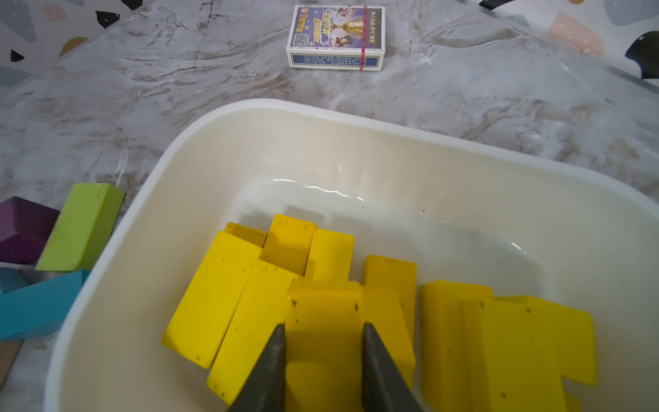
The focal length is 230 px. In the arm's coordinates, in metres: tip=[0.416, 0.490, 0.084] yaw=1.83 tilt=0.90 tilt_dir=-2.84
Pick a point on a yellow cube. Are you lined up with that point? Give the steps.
Yellow cube: pixel (333, 245)
Where the gripper would land, going straight down: (325, 336)
Error right in the image ≈ 0.003 m
Error up in the image ≈ 0.042 m
Image right, in the arm's axes = (cos(yaw), sin(yaw)) = (cos(1.83), sin(1.83)) = (-0.256, 0.967)
Image up, in the arm's axes = (-sin(yaw), cos(yaw)) = (-0.967, -0.256)
Move = error right * image right + error up * image up = 0.003 * (-0.256, 0.967) + 0.042 * (-0.967, -0.256) = (-0.041, -0.008) m
New position = tip + move = (0.416, 0.490) + (-0.041, -0.008) = (0.375, 0.482) m
Distance to move = sqrt((-0.041)^2 + (-0.008)^2) = 0.042 m
Lined up (within 0.02 m)? 0.042 >= 0.02, so no
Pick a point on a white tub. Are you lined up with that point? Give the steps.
White tub: pixel (520, 224)
Where the gripper would land, going straight down: (325, 336)
Error right in the image ≈ 0.114 m
Error up in the image ≈ 0.054 m
Image right, in the arm's axes = (cos(yaw), sin(yaw)) = (cos(1.83), sin(1.83)) = (-0.256, 0.967)
Image up, in the arm's axes = (-sin(yaw), cos(yaw)) = (-0.967, -0.256)
Move = error right * image right + error up * image up = 0.114 * (-0.256, 0.967) + 0.054 * (-0.967, -0.256) = (-0.081, 0.096) m
New position = tip + move = (0.416, 0.490) + (-0.081, 0.096) = (0.335, 0.586) m
Distance to move = sqrt((-0.081)^2 + 0.096^2) = 0.126 m
Lined up (within 0.02 m)? 0.126 >= 0.02, so no
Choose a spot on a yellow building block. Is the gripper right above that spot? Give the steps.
Yellow building block: pixel (200, 321)
Where the gripper would land, going straight down: (325, 336)
Error right in the image ≈ -0.064 m
Error up in the image ≈ 0.005 m
Image right, in the arm's axes = (cos(yaw), sin(yaw)) = (cos(1.83), sin(1.83)) = (-0.256, 0.967)
Image up, in the arm's axes = (-sin(yaw), cos(yaw)) = (-0.967, -0.256)
Move = error right * image right + error up * image up = -0.064 * (-0.256, 0.967) + 0.005 * (-0.967, -0.256) = (0.012, -0.063) m
New position = tip + move = (0.416, 0.490) + (0.012, -0.063) = (0.428, 0.427) m
Distance to move = sqrt(0.012^2 + (-0.063)^2) = 0.064 m
Lined up (within 0.02 m)? 0.064 >= 0.02, so no
